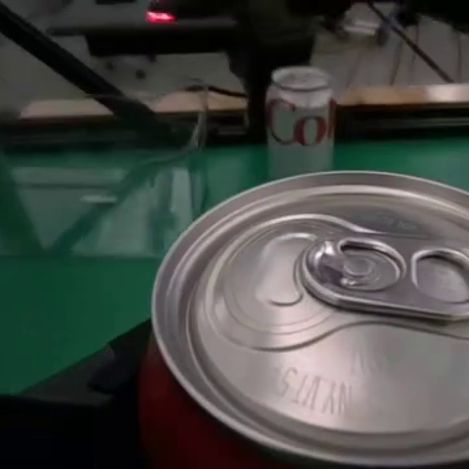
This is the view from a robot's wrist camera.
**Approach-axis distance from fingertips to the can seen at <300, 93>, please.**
About 0.300 meters

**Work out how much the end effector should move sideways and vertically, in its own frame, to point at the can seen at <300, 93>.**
0.002 meters right / 0.042 meters up

